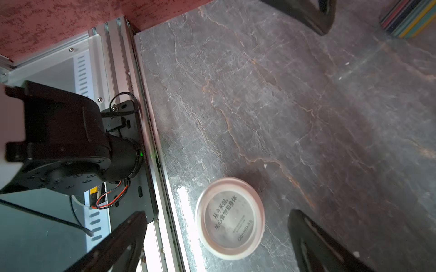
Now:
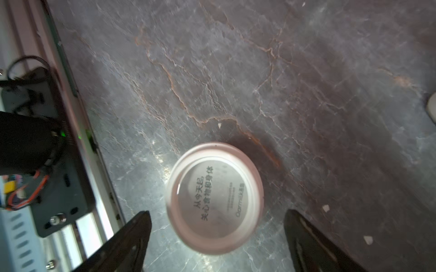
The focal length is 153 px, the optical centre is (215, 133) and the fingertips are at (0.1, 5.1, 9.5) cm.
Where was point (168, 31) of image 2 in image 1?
[229, 85]
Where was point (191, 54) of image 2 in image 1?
[246, 105]
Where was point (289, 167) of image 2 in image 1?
[323, 211]
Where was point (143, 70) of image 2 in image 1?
[207, 113]
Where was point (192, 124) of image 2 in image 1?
[243, 162]
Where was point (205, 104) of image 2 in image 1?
[254, 147]
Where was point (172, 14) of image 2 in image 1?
[233, 73]
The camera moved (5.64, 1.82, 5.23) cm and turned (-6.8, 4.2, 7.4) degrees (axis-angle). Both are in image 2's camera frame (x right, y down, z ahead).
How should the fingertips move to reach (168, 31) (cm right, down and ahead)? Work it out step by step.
In image 1: (229, 85)
Lens distortion: small
Without the rotation = (229, 85) rotated by (6.8, -4.2, -7.4) degrees = (210, 64)
Disparity in x = 210 - 168 = 42 px
Pixels from centre = 210 - 215 = -5 px
Depth = (focal length × move right - pixels from centre × move ahead) / disparity = (153 × 5.64 - (-5) × 5.23) / 42 = (862.92 - (-26.15)) / 42 = 889.07 / 42 = 21.2 cm
Right of the camera ≈ -6.4 cm
Down from the camera ≈ -13.2 cm
Offset = (right, down, depth) - fingertips = (-6.4, -13.2, 21.2) - (0.1, 5.1, 9.5) = (-6.5, -18.3, 11.7) cm
Would the fingertips close on that exact spot? no
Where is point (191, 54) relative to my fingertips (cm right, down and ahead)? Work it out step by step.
In image 1: (246, 105)
Lens distortion: small
Without the rotation = (246, 105) rotated by (6.8, -4.2, -7.4) degrees = (230, 83)
Disparity in x = 230 - 191 = 39 px
Pixels from centre = 230 - 215 = 15 px
Depth = (focal length × move right - pixels from centre × move ahead) / disparity = (153 × 5.64 - 15 × 5.23) / 39 = (862.92 - 78.45) / 39 = 784.47 / 39 = 20.1 cm
Right of the camera ≈ -3.1 cm
Down from the camera ≈ -9.7 cm
Offset = (right, down, depth) - fingertips = (-3.1, -9.7, 20.1) - (0.1, 5.1, 9.5) = (-3.2, -14.8, 10.6) cm
Would the fingertips close on that exact spot? no
